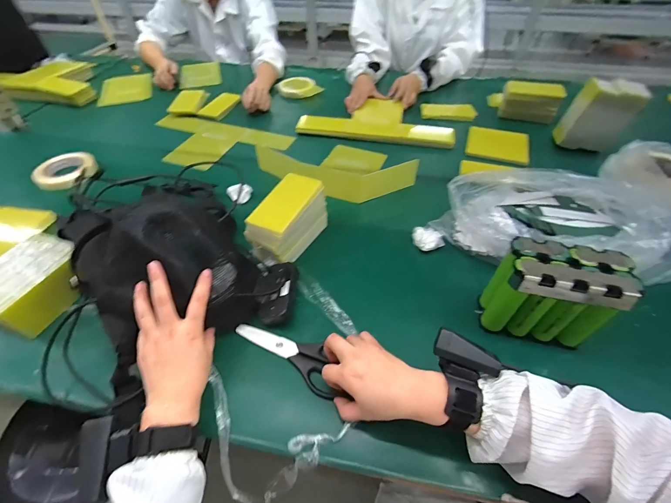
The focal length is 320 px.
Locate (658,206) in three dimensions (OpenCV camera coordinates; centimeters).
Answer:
(55.6, -7.7, 54.7)

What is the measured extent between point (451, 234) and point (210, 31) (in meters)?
1.27

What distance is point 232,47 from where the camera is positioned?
127.4cm

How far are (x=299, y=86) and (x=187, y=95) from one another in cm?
35.5

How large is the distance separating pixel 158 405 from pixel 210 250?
0.19m

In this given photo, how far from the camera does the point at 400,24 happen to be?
1.04 metres

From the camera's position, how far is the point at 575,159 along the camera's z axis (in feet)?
2.66

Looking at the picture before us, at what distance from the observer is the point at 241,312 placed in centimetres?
49.3

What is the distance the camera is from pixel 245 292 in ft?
1.57

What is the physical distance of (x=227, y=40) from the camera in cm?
126.3

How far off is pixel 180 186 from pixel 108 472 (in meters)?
0.55

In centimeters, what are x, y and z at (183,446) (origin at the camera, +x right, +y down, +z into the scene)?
(-15.2, 19.6, 31.8)

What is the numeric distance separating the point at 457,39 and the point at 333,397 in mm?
1158

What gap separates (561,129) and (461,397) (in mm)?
789

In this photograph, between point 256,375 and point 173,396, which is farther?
point 256,375

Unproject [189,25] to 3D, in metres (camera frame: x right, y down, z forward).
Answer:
(-0.578, -0.892, 1.254)

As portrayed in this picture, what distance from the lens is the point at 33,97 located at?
3.187 ft

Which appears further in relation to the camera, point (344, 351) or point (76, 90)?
point (76, 90)

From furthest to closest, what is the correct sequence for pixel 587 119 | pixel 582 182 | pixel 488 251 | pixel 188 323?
pixel 587 119 → pixel 582 182 → pixel 488 251 → pixel 188 323

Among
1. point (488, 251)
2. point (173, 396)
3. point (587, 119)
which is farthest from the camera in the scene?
point (587, 119)

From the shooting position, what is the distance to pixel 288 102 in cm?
101.6

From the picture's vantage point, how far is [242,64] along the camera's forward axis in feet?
4.30

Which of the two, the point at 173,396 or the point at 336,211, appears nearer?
the point at 173,396
